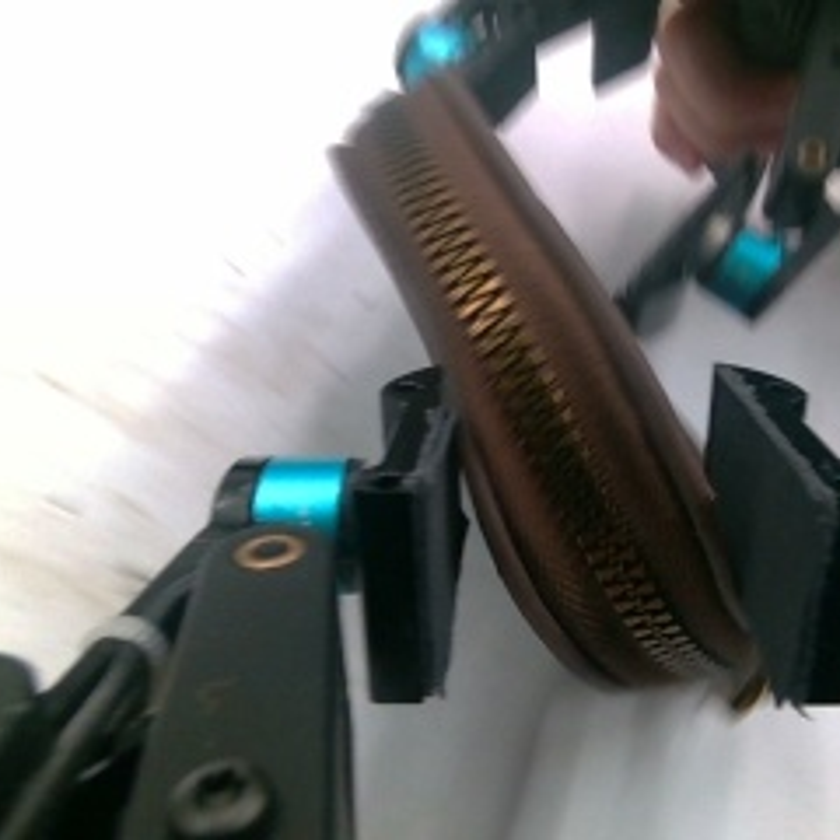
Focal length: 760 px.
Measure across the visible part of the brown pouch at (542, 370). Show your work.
True size ≈ 9.7 cm
Edge pixels: (423, 78), (670, 684)
Size in pixels = √((670 − 423)² + (684 − 78)²) = 654 px
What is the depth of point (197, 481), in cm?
13.8
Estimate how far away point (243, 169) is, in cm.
19.6
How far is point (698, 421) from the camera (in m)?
0.204
